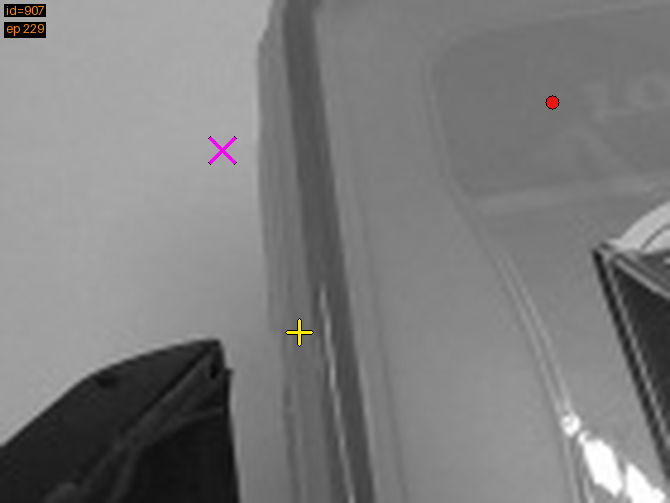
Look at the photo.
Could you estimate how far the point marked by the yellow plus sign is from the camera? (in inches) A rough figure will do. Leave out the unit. 5
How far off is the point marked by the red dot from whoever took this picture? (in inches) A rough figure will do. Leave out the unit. 6
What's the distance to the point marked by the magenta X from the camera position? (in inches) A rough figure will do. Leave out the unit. 10
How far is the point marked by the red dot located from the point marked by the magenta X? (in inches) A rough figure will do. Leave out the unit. 5
